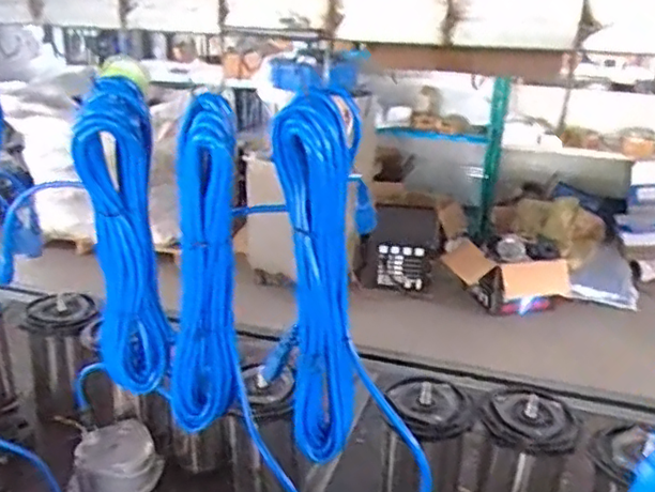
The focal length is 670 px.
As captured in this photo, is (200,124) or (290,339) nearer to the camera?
(200,124)

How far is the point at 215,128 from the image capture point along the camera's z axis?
0.62m

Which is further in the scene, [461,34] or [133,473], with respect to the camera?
[133,473]

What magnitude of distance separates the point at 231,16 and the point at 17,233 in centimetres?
40.8

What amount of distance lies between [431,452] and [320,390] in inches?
14.65

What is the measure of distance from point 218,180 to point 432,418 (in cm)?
49.8

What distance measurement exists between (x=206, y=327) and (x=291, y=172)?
23.2 cm

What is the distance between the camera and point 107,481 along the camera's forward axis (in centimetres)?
105.7

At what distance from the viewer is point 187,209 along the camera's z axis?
0.66m

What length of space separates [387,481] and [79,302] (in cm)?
67.0

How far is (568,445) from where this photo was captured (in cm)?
91.7

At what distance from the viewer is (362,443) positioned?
1228 millimetres

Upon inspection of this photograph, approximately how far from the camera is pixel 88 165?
0.71 meters

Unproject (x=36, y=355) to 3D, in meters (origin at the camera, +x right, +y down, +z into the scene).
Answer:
(-0.555, 0.210, 1.283)

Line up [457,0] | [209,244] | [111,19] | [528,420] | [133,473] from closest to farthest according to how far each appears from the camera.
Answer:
[457,0]
[209,244]
[111,19]
[528,420]
[133,473]

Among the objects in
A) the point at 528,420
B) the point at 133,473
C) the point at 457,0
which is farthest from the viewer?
the point at 133,473

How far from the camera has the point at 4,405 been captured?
1.34 metres

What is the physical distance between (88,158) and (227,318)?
0.22 metres

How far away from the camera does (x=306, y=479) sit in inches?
42.78

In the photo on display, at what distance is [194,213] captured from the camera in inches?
25.99

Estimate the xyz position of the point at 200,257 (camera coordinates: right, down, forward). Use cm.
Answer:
(-12.9, 1.1, 68.3)

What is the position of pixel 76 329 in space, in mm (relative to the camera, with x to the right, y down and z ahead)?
(-459, 154, 1230)

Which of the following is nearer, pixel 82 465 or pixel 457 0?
pixel 457 0
